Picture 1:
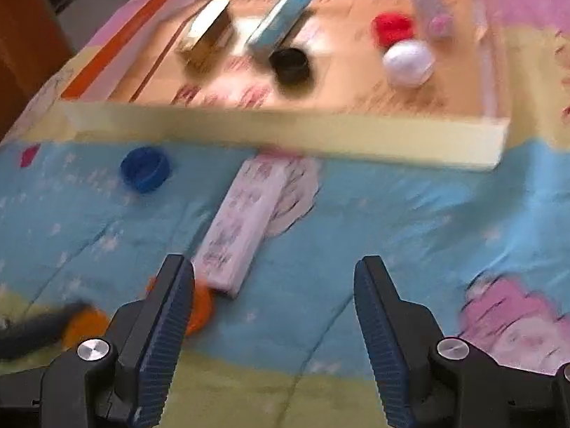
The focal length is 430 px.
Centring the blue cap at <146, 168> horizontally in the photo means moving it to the right.
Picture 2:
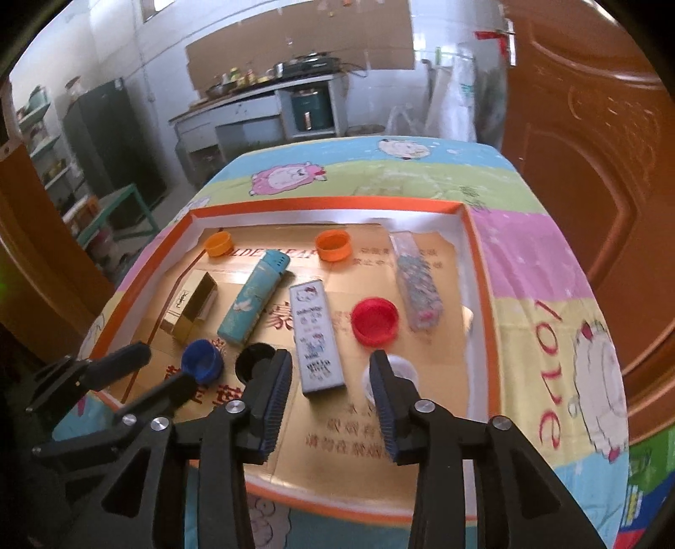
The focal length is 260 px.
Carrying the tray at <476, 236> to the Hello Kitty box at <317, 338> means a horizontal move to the left in the frame.
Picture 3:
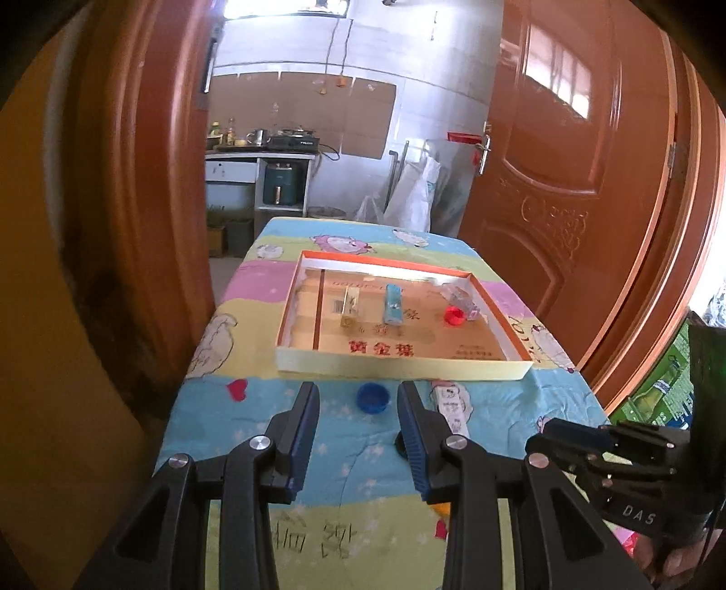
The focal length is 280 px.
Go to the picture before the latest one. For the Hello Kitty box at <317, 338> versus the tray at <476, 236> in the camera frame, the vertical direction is down.
